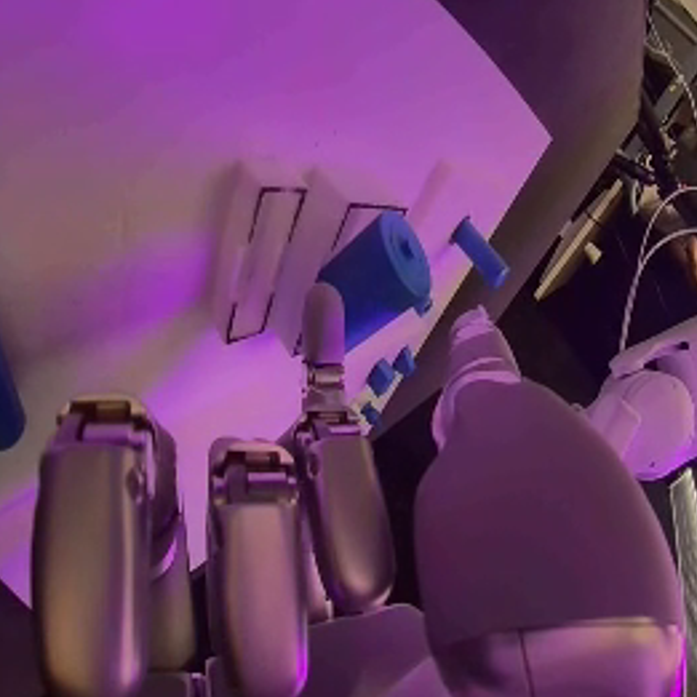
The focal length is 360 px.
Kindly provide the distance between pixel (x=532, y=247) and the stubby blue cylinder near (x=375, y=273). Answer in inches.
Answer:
18.6 in or so.
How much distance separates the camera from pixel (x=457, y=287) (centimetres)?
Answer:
Somewhere near 36.8 cm.
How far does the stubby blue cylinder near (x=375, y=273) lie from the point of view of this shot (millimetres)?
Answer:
Maybe 125 mm.
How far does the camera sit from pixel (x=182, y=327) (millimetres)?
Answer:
Roughly 133 mm from the viewpoint.
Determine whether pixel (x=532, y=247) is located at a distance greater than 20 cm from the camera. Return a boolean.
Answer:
true
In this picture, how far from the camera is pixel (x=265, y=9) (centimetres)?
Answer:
It's 8.1 cm away.
